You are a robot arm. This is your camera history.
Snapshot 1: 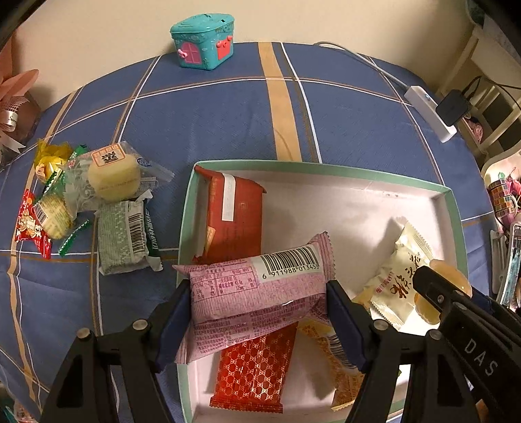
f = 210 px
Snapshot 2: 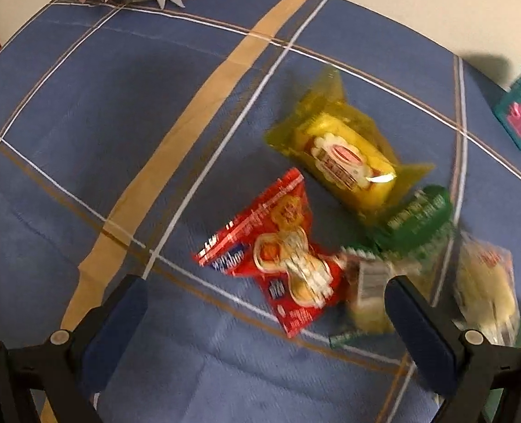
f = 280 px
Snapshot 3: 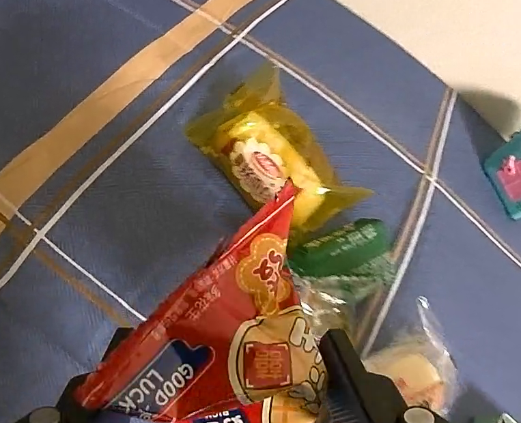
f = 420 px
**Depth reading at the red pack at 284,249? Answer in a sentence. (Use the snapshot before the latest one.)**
The distance from the camera to the red pack at 284,249 is 14.0cm.

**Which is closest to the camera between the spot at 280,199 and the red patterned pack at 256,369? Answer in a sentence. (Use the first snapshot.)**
Between the red patterned pack at 256,369 and the spot at 280,199, the nearer to the camera turns out to be the red patterned pack at 256,369.

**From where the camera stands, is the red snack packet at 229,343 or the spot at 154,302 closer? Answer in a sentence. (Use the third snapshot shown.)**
Between the red snack packet at 229,343 and the spot at 154,302, the lens is nearest to the red snack packet at 229,343.

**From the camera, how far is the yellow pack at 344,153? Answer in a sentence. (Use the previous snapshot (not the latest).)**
The camera sees the yellow pack at 344,153 at a depth of 16.3cm.

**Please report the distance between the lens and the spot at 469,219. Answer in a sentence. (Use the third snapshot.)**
Seen from the camera, the spot at 469,219 lies at a depth of 33.9cm.

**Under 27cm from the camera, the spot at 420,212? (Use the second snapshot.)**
yep

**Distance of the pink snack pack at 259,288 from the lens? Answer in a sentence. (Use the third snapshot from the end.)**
Relative to the camera, the pink snack pack at 259,288 sits at a depth of 9.5cm.

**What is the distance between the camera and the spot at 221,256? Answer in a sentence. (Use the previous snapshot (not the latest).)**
The photo places the spot at 221,256 at a depth of 15.0cm.

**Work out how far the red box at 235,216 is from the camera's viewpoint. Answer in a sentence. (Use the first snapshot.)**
The camera's distance to the red box at 235,216 comes out to 14.8cm.

